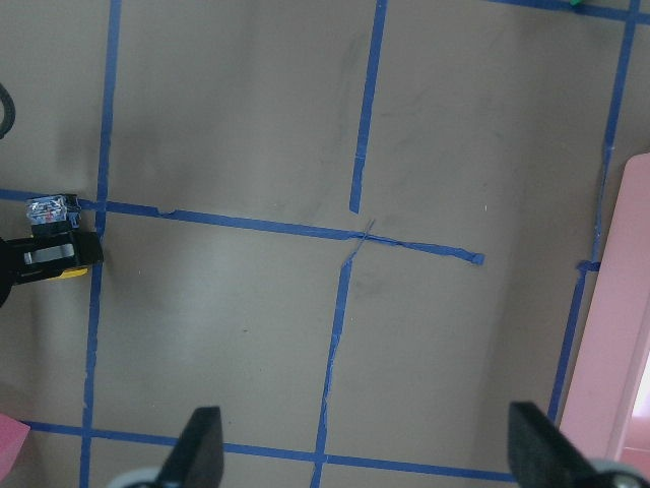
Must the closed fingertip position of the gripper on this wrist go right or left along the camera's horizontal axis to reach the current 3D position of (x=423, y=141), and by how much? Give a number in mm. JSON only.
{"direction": "right", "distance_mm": 80}

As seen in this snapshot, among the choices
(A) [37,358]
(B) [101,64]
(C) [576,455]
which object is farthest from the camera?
(A) [37,358]

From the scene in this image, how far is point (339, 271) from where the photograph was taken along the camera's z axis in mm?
463

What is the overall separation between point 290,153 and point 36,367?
1.094ft

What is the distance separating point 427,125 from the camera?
17.58 inches

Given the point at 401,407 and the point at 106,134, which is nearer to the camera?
the point at 106,134

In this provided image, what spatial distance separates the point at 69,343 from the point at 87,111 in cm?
22.7

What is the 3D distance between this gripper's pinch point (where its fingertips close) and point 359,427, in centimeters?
35.0

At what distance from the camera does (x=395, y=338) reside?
473 millimetres

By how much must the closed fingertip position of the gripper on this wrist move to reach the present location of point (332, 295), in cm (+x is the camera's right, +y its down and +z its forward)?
(-0.6, -0.9, 30.6)

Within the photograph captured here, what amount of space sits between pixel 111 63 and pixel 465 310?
41.2cm

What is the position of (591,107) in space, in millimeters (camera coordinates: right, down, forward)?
(252, -131, 446)

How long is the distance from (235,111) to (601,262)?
385 millimetres

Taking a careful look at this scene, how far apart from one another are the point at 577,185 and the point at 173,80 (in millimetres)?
397

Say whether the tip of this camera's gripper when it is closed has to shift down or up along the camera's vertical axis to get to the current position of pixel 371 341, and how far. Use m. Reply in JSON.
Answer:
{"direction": "down", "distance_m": 0.038}

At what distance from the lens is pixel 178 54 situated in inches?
17.10

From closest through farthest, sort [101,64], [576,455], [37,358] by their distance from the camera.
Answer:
1. [576,455]
2. [101,64]
3. [37,358]

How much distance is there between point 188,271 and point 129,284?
2.34 inches

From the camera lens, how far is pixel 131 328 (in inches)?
18.42

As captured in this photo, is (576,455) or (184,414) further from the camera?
(184,414)

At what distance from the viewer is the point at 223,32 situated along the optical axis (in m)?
0.43

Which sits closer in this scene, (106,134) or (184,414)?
(106,134)

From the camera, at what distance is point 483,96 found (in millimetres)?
443

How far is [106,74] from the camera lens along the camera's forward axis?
436 mm

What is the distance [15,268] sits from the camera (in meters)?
0.35

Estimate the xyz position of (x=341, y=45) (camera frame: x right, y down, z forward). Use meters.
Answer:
(0.014, -0.185, 0.436)

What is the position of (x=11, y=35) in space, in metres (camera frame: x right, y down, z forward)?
(-0.289, -0.193, 0.429)
